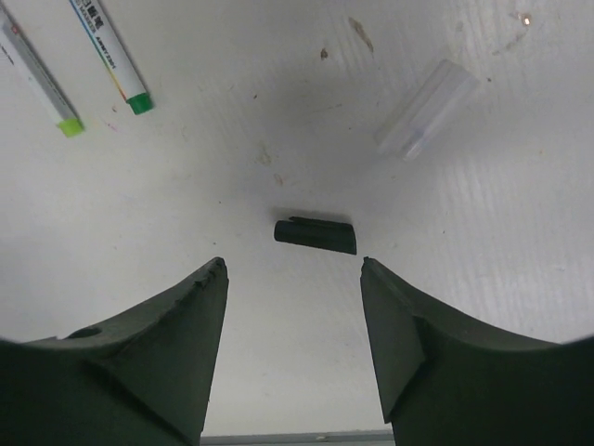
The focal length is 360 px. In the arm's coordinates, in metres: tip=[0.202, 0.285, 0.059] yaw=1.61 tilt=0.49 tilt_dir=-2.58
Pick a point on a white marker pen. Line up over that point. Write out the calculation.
White marker pen: pixel (114, 56)
Spot straight below the gripper: (312, 233)
Error right in the picture: about -0.091 m
Error up in the picture: about 0.079 m
Picture right, in the arm's axes = (cos(yaw), sin(yaw)) = (cos(1.61), sin(1.61)) = (-0.039, 0.999)
Picture up, in the arm's axes = (-sin(yaw), cos(yaw)) = (-0.999, -0.039)
Move = error right * picture right + error up * picture up = -0.091 * (-0.039, 0.999) + 0.079 * (-0.999, -0.039) = (-0.075, -0.094) m
Goal = tip + move = (0.202, 0.285) + (-0.075, -0.094) = (0.127, 0.191) m
Distance to move = sqrt((-0.075)^2 + (-0.094)^2) = 0.120 m
Lined up before the move (within 0.02 m)? 0.120 >= 0.02, so no
